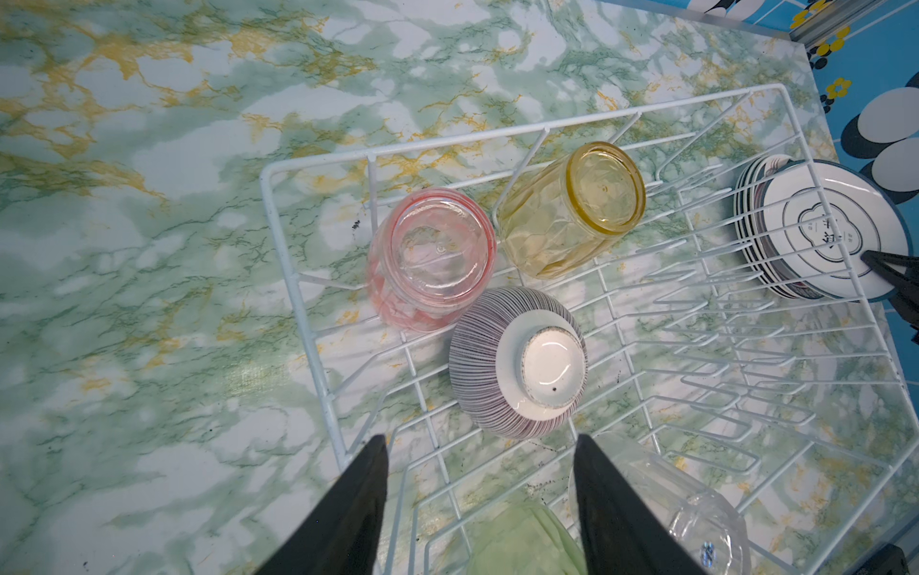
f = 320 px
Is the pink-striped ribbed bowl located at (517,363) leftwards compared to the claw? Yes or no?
No
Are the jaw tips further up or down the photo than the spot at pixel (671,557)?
Up
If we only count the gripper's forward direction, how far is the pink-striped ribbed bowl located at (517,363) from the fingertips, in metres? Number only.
0.100
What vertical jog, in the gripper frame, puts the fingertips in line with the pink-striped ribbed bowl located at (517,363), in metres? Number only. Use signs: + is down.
0.059
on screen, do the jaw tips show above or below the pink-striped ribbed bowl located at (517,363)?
Below
